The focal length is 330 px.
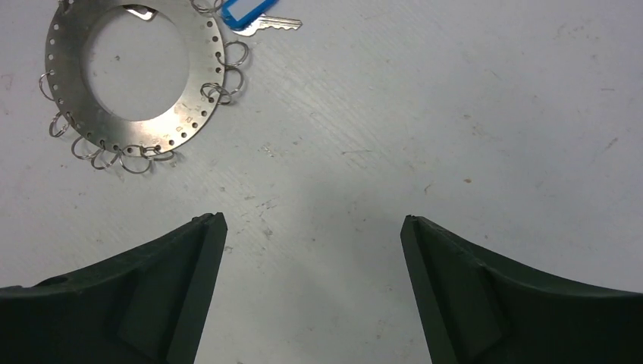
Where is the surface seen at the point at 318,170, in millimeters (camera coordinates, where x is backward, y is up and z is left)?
(-245, 8, 0)

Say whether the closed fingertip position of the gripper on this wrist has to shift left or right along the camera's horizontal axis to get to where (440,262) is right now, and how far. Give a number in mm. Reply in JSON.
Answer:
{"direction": "right", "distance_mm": 42}

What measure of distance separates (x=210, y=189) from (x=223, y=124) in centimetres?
5.1

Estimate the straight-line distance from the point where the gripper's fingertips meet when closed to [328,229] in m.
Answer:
0.098

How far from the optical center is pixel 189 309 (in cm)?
11.0

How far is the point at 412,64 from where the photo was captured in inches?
9.34

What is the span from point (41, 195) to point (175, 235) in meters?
0.232

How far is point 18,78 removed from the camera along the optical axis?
0.261m

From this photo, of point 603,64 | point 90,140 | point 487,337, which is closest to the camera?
point 487,337

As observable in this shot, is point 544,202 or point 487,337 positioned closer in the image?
point 487,337

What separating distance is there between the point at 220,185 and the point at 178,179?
3.4cm

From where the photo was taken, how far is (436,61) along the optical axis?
0.774ft

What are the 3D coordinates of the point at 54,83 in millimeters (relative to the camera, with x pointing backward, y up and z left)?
(-258, 78, 210)

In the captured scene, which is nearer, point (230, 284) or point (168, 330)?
point (168, 330)

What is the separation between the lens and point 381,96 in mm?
240

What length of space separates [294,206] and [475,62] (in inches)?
6.59

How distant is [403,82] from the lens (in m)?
0.238

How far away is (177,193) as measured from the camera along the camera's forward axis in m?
0.254

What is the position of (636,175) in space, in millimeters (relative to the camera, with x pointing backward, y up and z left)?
(-228, 4, -223)

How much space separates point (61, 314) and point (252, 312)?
0.211 metres

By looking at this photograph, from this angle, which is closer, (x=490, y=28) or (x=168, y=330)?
(x=168, y=330)

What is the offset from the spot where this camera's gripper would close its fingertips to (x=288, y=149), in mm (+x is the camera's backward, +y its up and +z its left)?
(-97, 42, 20)

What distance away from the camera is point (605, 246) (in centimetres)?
23.1

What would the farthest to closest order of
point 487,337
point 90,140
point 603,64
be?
point 90,140, point 603,64, point 487,337

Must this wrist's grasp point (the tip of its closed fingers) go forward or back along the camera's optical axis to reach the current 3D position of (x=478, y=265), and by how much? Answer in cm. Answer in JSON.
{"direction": "back", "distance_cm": 6.3}

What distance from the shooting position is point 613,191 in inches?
9.03

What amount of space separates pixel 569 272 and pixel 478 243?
0.221ft
